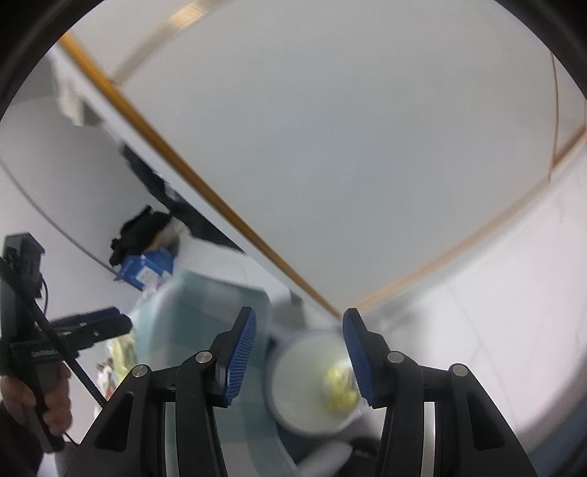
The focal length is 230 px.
Question: What's the depth of point (x=460, y=101) in this frame?
Options: 38.3 cm | 4.3 cm | 8.9 cm | 18.5 cm
Answer: 18.5 cm

Question: How long would a straight line from point (x=122, y=213) to point (x=398, y=286) be?
Options: 118.7 cm | 200.2 cm
Answer: 200.2 cm

Question: how far point (x=301, y=418) from point (x=299, y=317)
Options: 18.5 cm | 9.7 cm | 35.2 cm
Answer: 35.2 cm

Question: How far do you reckon point (x=248, y=404) is from point (x=460, y=101)?
Options: 56.7 cm | 81.3 cm
Answer: 56.7 cm

Question: distance camera point (x=215, y=151)
Options: 66.1 cm | 19.4 cm | 35.8 cm | 10.5 cm
Answer: 19.4 cm

Question: What depth would a depth sensor at the camera report for point (x=299, y=317)?
Options: 146.9 cm | 68.6 cm
Answer: 68.6 cm

Question: Point (x=301, y=418) and point (x=398, y=286): which is further from the camera?
Options: point (x=301, y=418) | point (x=398, y=286)
Answer: point (x=398, y=286)

Question: How far is point (x=248, y=404) from where the picture was taken?
Options: 32.8 cm | 6.9 cm | 71.4 cm | 15.1 cm
Answer: 32.8 cm

